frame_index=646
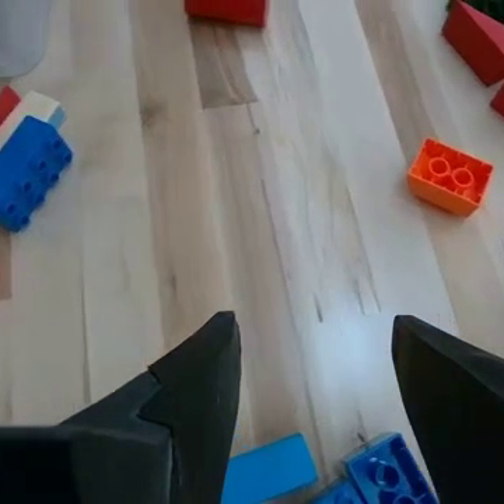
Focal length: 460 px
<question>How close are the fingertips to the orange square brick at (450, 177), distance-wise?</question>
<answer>0.214 m</answer>
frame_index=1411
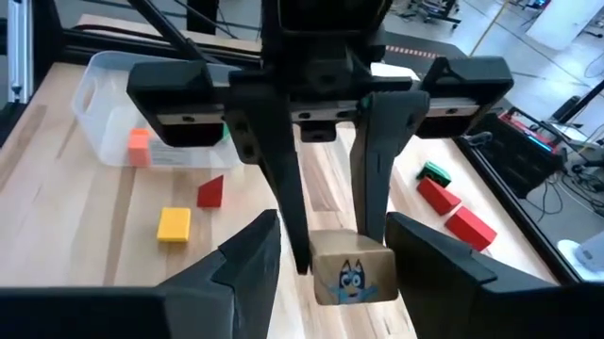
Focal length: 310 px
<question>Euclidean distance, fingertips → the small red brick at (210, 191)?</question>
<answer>0.291 m</answer>
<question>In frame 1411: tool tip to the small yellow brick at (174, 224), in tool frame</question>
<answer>left 0.151 m, then down 0.112 m, then forward 0.188 m</answer>
